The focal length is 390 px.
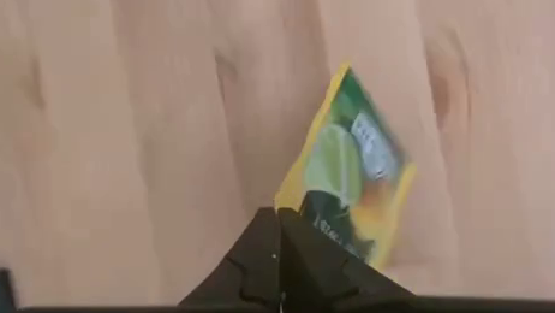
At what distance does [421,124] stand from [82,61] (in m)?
0.164

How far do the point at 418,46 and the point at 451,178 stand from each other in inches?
2.32

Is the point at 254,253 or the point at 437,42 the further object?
the point at 437,42

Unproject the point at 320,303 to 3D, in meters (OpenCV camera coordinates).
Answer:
(0.007, 0.025, 0.065)

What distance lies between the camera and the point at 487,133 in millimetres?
173

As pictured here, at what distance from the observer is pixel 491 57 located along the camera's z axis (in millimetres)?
173

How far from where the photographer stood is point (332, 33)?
0.177 metres

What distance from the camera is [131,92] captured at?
18.5cm

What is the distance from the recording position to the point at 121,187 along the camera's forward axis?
187mm

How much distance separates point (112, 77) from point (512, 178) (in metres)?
0.187

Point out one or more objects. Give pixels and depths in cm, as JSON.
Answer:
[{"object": "green packet", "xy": [351, 169], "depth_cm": 13.9}]

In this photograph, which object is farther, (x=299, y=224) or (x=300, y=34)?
(x=300, y=34)

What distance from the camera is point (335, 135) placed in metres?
0.136

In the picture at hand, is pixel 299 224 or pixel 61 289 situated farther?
pixel 61 289

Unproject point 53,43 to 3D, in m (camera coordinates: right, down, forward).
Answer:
(-0.114, -0.057, 0.188)

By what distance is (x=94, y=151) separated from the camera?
18.7 cm

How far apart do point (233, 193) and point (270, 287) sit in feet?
0.396

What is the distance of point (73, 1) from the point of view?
0.186 meters
